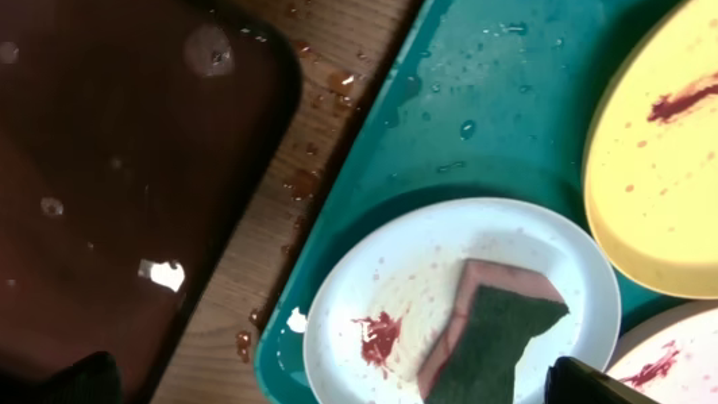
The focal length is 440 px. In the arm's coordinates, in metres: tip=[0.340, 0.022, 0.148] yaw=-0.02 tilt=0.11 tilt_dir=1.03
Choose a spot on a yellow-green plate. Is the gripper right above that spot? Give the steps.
Yellow-green plate: at (675, 152)
Going straight down, the gripper lands at: (316, 181)
Offset right in the image ≈ 0.191 m
Offset up in the image ≈ 0.020 m
Image right, in the arm's axes = (cos(yaw), sin(yaw)) = (cos(-0.02), sin(-0.02)) = (1.000, -0.020)
Image up, in the arm's axes = (-sin(yaw), cos(yaw)) = (0.020, 1.000)
Move = offset right · image right + offset up · image up = 0.191 · (1.000, -0.020) + 0.020 · (0.020, 1.000) = (0.191, 0.016) m
Goal = tip + move = (0.340, 0.022) + (0.191, 0.016) = (0.531, 0.038) m
Length of the move = √(0.191² + 0.016²) = 0.192 m
Lined up (within 0.02 m)? 0.192 ≥ 0.02, so no
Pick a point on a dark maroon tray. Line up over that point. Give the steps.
Dark maroon tray: at (99, 91)
Going straight down, the gripper lands at: (316, 181)
Offset right in the image ≈ -0.108 m
Offset up in the image ≈ 0.048 m
Image right, in the arm's axes = (cos(yaw), sin(yaw)) = (cos(-0.02), sin(-0.02)) = (1.000, -0.020)
Image up, in the arm's axes = (-sin(yaw), cos(yaw)) = (0.020, 1.000)
Move = offset right · image right + offset up · image up = -0.108 · (1.000, -0.020) + 0.048 · (0.020, 1.000) = (-0.107, 0.050) m
Goal = tip + move = (0.340, 0.022) + (-0.107, 0.050) = (0.233, 0.072) m
Length of the move = √((-0.107)² + 0.050²) = 0.118 m
Lined up before moving (within 0.02 m)? 0.118 ≥ 0.02, so no
